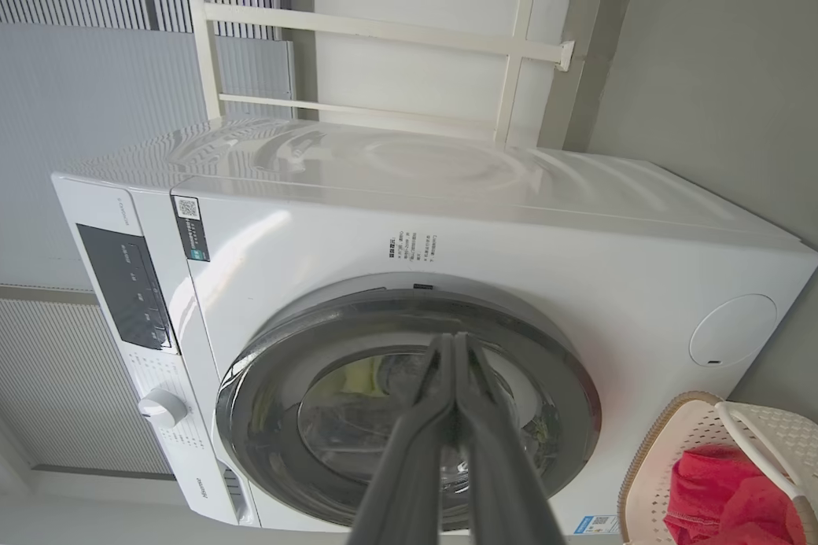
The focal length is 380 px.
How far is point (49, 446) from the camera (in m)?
1.41
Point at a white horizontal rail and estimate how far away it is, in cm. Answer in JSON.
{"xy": [479, 124], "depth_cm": 100.5}
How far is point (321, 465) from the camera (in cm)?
52.5
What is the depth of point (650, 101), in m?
0.72
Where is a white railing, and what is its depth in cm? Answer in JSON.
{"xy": [521, 49], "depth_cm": 89.8}
